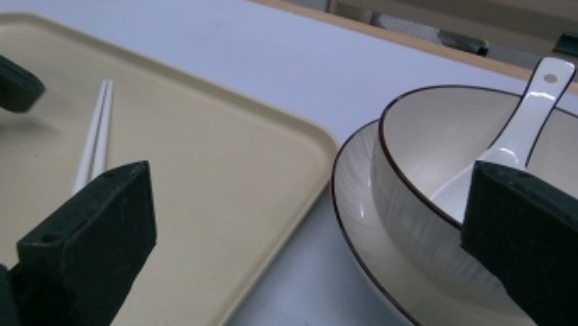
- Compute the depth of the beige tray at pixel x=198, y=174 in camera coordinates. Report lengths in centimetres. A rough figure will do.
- 22 centimetres
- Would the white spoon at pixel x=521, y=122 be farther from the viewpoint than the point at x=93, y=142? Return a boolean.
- false
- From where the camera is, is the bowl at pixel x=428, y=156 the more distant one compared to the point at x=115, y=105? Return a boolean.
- false
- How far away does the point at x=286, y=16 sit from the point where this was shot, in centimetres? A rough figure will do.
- 46 centimetres
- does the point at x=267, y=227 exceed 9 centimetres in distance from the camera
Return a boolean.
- true
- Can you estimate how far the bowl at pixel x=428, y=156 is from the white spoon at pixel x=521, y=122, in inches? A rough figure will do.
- 2 inches
